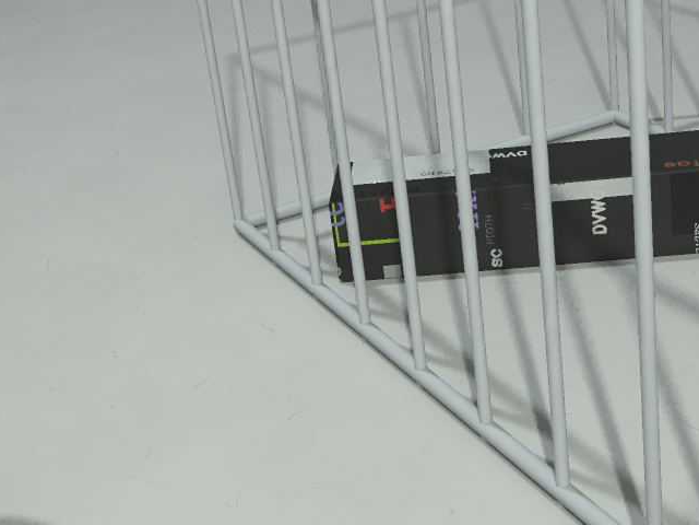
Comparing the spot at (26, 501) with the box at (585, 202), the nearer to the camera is the spot at (26, 501).
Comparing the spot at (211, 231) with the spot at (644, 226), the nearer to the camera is the spot at (644, 226).
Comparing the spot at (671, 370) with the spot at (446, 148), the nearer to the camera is the spot at (671, 370).
